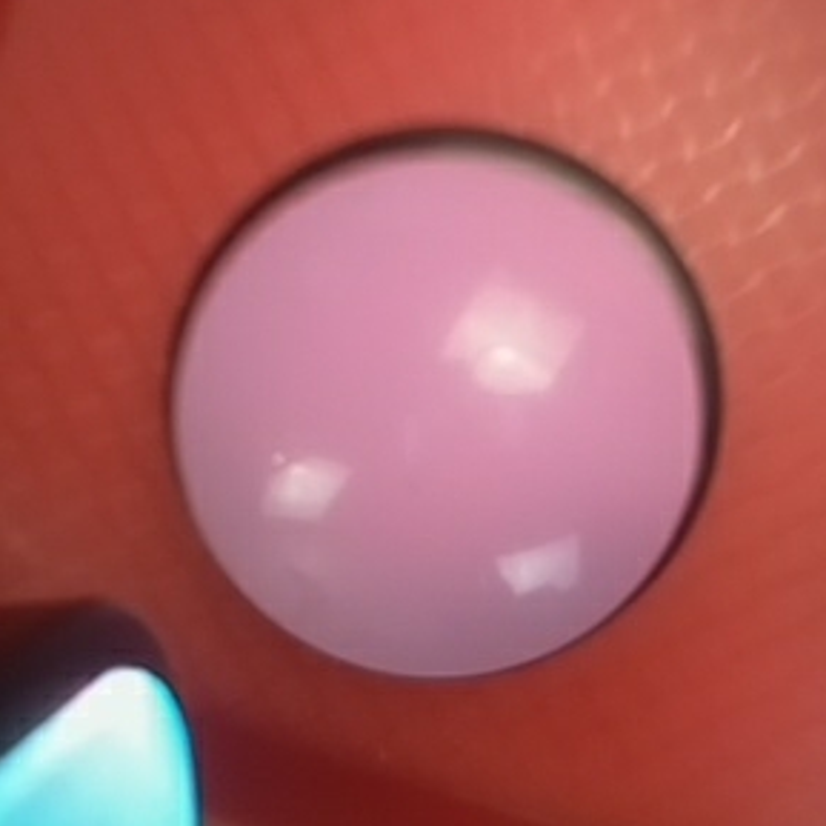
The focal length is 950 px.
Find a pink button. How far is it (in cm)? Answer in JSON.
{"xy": [438, 407], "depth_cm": 12.4}
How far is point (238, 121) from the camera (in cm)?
15.6
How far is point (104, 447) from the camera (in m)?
0.155
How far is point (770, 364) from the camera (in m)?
0.160
